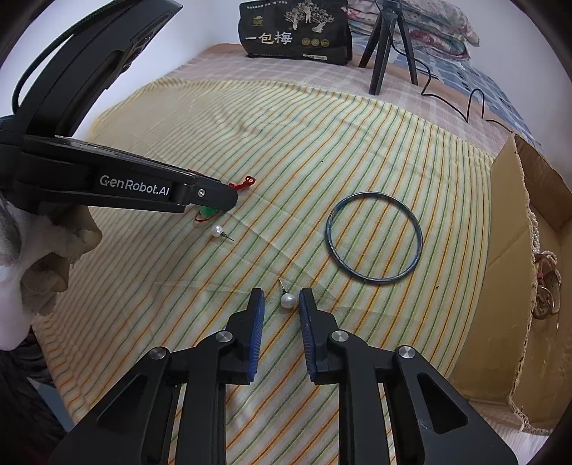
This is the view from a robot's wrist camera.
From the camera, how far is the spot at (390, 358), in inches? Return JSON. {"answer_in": 2.5}
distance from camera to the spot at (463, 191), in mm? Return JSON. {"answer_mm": 148}
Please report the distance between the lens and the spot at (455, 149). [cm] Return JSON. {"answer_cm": 17.6}
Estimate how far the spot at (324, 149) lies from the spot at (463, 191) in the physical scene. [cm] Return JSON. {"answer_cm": 13.9}
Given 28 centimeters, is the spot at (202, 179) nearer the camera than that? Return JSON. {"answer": true}
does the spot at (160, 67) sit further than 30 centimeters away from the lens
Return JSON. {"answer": true}
